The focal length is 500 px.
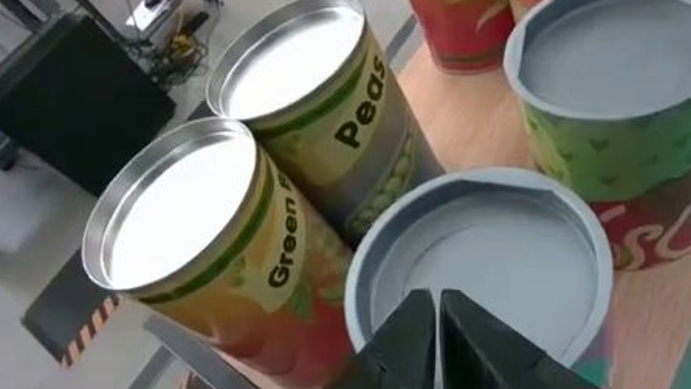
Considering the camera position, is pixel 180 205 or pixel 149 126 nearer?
pixel 180 205

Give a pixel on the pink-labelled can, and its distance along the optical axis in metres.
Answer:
(487,268), 0.123 metres

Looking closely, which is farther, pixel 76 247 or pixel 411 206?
pixel 76 247

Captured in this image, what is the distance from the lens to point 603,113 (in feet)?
0.41

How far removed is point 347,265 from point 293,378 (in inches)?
1.98

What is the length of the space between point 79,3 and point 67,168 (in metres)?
1.11

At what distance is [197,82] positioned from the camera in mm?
2662

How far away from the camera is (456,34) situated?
0.26 m

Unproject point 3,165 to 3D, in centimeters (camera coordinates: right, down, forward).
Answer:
(-181.4, -15.1, 284.2)

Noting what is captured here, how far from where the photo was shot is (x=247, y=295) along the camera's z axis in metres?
0.16

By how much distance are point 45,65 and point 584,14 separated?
239.6 centimetres

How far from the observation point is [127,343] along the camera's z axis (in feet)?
5.82

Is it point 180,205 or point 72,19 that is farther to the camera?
point 72,19

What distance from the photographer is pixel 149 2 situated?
10.374 feet

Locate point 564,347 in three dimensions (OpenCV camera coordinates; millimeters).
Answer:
(45, 32, 99)

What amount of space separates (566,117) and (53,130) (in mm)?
2475

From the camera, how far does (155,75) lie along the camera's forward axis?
2.83 m

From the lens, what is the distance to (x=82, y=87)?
2244 mm
